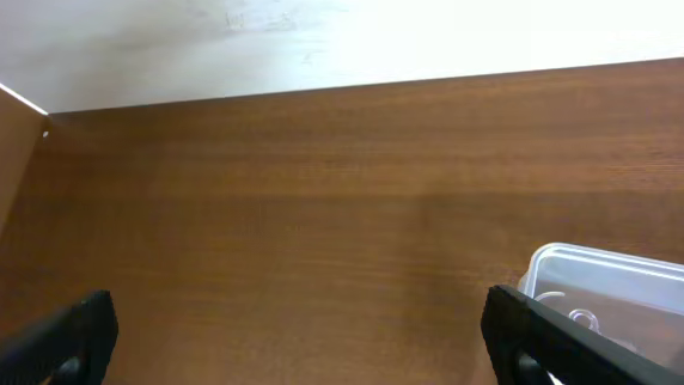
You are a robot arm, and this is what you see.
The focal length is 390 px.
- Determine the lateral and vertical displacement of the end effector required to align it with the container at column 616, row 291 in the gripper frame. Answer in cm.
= 26.9 to the right, 16.6 down
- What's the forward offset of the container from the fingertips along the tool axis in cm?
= 18.0
